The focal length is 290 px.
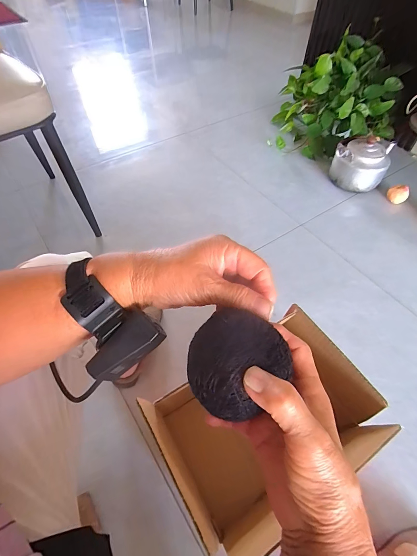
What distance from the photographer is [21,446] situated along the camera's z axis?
288mm

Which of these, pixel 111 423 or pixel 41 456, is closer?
pixel 41 456

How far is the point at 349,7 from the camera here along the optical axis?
1.304 metres

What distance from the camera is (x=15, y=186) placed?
118.2 centimetres

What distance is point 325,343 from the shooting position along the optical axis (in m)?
0.533

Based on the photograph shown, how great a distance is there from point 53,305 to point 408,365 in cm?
87.5

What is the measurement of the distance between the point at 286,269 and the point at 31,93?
0.814m

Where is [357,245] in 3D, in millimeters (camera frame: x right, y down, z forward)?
(537, -118, 1047)

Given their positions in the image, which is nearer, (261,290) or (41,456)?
(261,290)

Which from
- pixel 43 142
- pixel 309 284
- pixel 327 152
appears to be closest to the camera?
pixel 309 284

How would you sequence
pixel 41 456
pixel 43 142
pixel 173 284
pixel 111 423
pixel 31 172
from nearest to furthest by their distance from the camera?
pixel 173 284 → pixel 41 456 → pixel 111 423 → pixel 43 142 → pixel 31 172

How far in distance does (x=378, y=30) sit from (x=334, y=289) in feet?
3.925

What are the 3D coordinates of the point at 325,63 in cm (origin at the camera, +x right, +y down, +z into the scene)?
(47.9, -87.8, 119.2)

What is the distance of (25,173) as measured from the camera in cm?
115.7

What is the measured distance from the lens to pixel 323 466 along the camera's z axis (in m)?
0.176

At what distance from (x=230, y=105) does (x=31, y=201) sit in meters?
1.308

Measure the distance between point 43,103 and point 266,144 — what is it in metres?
0.910

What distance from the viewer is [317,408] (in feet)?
0.709

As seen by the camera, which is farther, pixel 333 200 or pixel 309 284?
pixel 333 200

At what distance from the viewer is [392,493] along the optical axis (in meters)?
0.630

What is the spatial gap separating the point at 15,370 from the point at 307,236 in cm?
96.1

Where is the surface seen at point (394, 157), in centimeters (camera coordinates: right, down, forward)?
(85.9, -55.6, 134.2)

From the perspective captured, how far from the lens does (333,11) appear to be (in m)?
1.390
